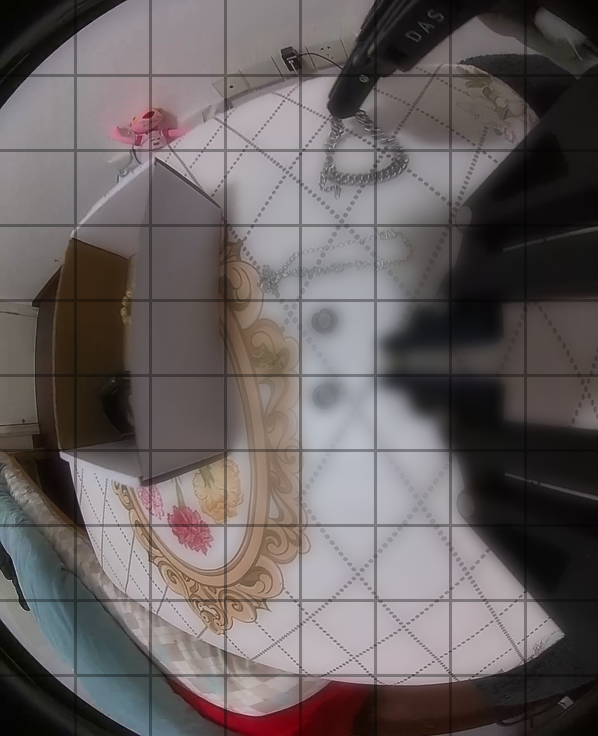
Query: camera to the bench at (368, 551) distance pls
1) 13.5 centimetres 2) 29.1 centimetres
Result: 1)
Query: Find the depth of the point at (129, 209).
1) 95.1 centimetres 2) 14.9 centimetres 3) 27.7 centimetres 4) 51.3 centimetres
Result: 2)
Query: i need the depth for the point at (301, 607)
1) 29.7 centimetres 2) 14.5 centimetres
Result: 2)
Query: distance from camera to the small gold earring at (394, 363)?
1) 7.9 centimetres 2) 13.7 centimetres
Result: 2)
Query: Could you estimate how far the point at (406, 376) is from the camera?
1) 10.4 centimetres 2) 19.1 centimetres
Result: 1)
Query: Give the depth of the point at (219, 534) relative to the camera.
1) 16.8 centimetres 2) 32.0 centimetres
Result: 1)
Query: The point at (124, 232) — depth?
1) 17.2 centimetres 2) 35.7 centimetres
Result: 1)
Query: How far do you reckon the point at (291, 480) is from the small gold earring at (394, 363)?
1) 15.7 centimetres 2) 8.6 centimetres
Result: 2)
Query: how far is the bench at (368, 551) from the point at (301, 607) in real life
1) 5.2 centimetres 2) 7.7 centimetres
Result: 2)
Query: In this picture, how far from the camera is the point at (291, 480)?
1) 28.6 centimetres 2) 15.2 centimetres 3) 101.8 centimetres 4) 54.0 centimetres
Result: 2)
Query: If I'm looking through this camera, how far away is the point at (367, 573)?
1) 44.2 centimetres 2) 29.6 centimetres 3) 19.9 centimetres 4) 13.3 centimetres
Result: 4)
